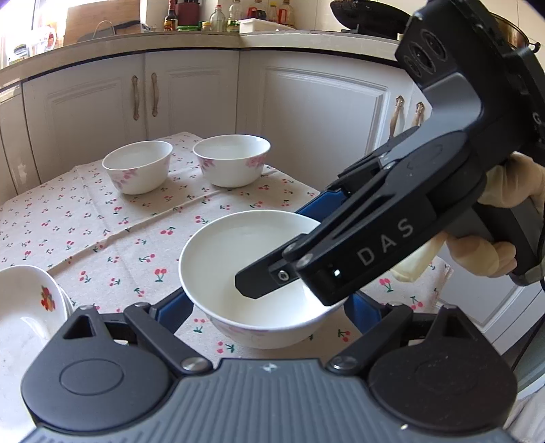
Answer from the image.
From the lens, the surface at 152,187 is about 32.6 cm away.
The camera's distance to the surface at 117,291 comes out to 19.7 cm.
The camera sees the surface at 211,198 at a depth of 32.9 cm.
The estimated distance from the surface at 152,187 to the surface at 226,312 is 24.3 cm.
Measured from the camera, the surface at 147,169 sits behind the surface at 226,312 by 13.6 cm.
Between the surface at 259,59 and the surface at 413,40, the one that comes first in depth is the surface at 413,40.
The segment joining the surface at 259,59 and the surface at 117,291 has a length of 85.4 cm.
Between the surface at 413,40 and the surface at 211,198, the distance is 29.1 cm.
